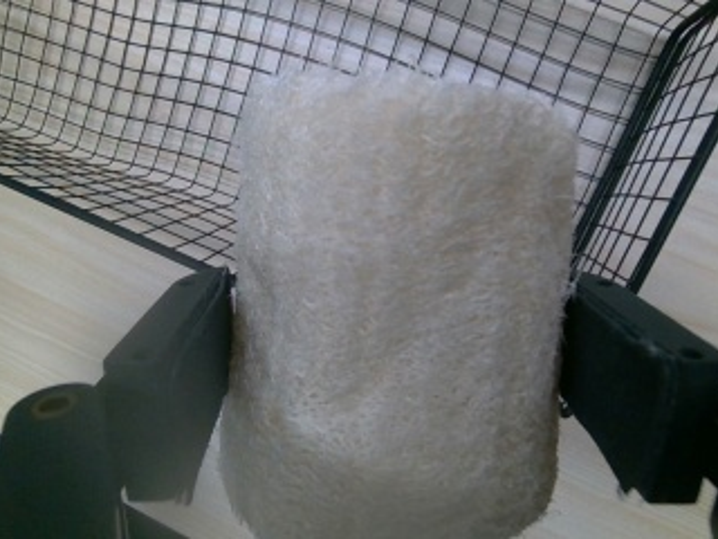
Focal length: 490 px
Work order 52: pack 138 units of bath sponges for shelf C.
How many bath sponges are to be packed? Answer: 138 units
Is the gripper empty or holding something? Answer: holding something
Which one's further back, the point at (440, 409) or the basket at (95, 135)? Use a full sentence. Answer: In this photo, of the point at (440, 409) and the basket at (95, 135), the more distant one is the basket at (95, 135).
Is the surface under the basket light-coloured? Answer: Yes
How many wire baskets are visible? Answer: One
